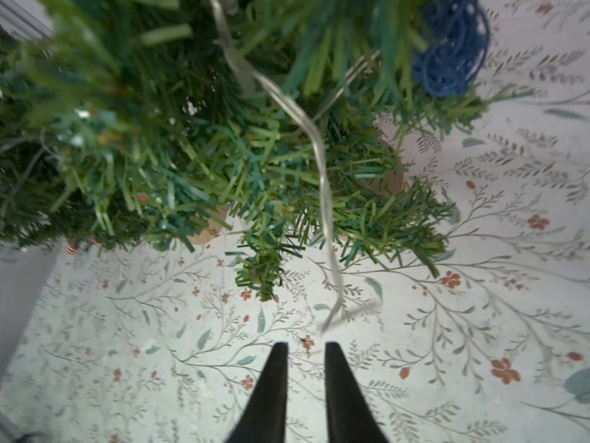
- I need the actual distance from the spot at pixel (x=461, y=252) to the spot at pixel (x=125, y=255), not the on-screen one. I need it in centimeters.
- That's roughly 55.2 centimeters.
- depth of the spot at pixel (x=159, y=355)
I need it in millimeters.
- It's about 378 millimeters away.
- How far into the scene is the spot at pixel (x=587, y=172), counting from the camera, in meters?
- I'd estimate 0.213 meters.
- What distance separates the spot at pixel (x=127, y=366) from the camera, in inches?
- The camera is 15.8 inches from the spot at pixel (x=127, y=366).
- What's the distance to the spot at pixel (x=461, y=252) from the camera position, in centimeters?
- 24.0 centimeters.
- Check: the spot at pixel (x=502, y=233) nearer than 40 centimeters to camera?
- yes
